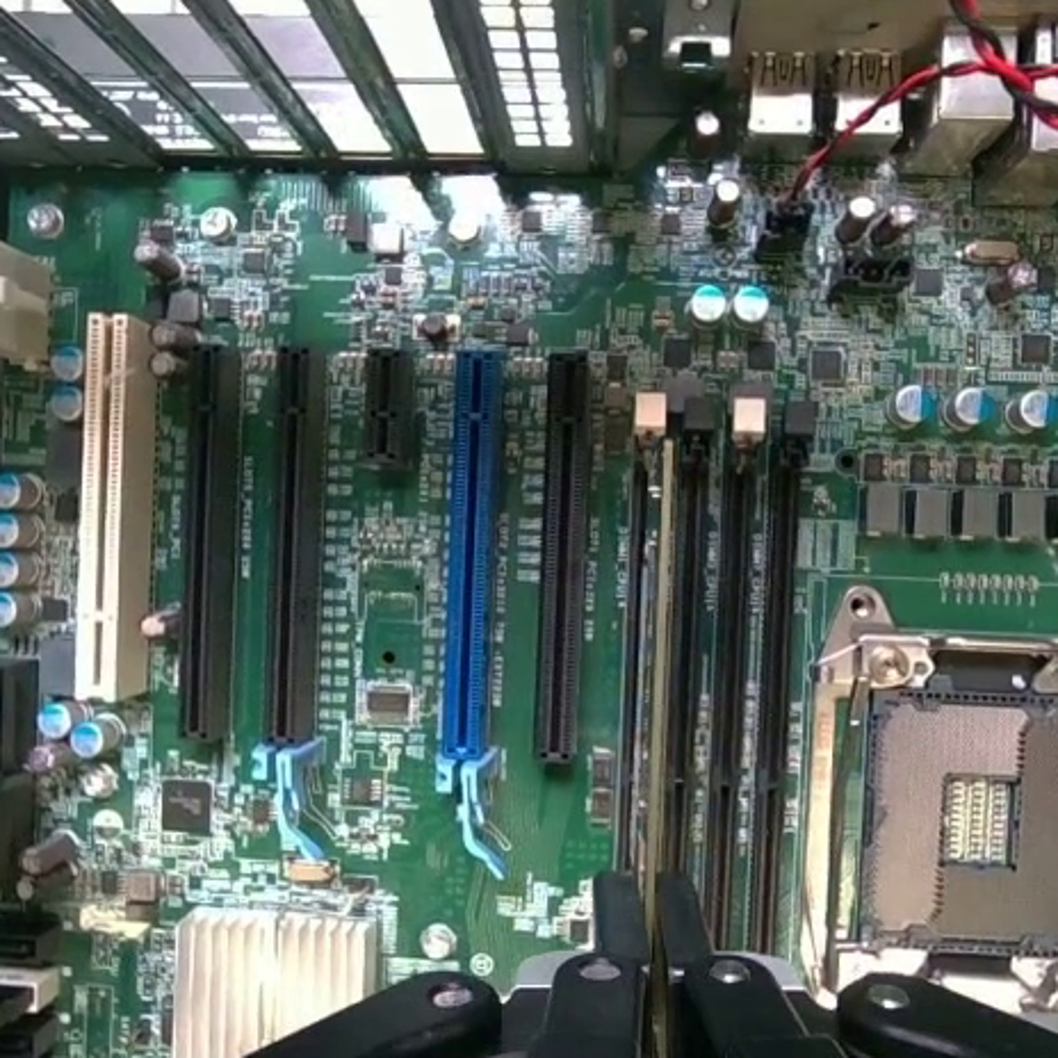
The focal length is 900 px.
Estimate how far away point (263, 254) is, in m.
0.210
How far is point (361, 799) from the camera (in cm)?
20.9
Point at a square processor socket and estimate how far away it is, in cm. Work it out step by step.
Pixel: (977, 801)
Endpoints: (972, 951), (985, 694)
Size in the image = √((985 - 972)² + (951 - 694)²) = 257 px
Physical size ≈ 5.8 cm
Depth = focal length · physical size / size in the image = 900 · 5.8 / 257 = 20.3 cm
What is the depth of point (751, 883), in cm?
20.4
